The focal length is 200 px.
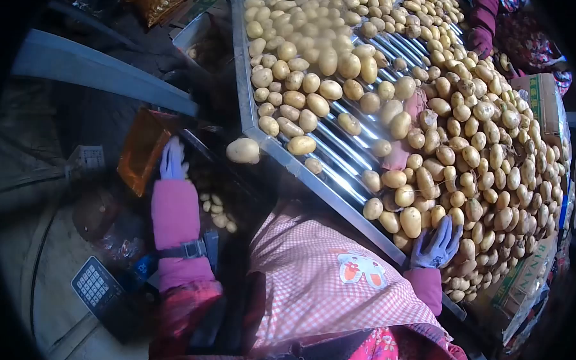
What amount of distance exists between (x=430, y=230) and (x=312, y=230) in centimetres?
28.4

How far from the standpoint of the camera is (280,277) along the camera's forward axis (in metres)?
0.21

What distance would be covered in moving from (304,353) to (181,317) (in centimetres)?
15.4

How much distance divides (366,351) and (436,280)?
1.059 feet

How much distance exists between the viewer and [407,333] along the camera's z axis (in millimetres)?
103

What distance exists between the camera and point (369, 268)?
225 millimetres

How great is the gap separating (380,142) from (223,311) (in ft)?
1.31

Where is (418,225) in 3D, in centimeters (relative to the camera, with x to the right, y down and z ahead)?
(28.1, 9.6, 34.8)

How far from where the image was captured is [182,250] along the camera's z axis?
1.001ft

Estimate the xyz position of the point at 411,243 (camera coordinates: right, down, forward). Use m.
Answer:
(0.285, 0.146, 0.372)

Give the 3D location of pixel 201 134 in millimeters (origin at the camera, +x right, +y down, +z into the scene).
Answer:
(-343, -181, 720)

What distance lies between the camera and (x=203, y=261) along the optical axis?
32.2 cm

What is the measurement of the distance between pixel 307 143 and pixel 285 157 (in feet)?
0.20

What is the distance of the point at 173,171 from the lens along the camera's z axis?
318 millimetres

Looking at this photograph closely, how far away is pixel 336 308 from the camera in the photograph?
148 mm

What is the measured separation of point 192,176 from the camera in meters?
0.76

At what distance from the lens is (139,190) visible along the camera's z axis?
670 mm
